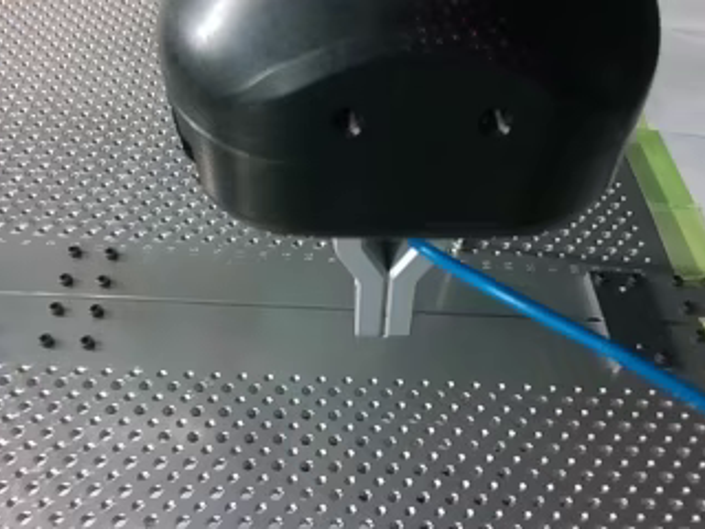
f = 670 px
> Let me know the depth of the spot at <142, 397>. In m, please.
Looks like 0.482 meters.
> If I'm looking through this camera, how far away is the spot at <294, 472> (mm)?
Depth: 457 millimeters.
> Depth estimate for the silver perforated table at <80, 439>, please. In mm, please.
It's roughly 457 millimeters from the lens.
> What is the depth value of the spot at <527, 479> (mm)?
I'd estimate 471 millimeters.
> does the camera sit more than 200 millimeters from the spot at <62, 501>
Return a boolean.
true
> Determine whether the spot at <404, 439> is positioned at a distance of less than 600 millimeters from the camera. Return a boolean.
true
